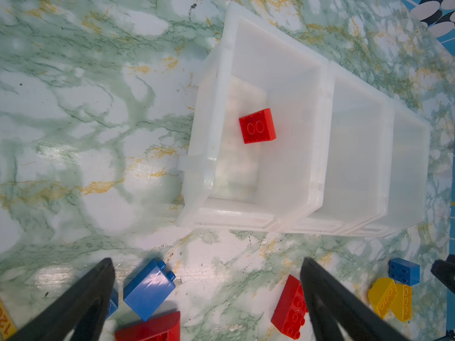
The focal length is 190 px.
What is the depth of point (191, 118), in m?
0.220
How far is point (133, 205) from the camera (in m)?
0.193
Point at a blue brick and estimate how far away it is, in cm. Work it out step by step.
Position in the image: (403, 270)
Endpoints: (400, 282), (408, 261)
Size in pixels = √((408 - 400)² + (282 - 261)²) = 22 px
True size ≈ 4.2 cm
Distance = focal length · true size / size in pixels = 190 · 4.2 / 22 = 36.3 cm
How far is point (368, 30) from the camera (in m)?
0.368
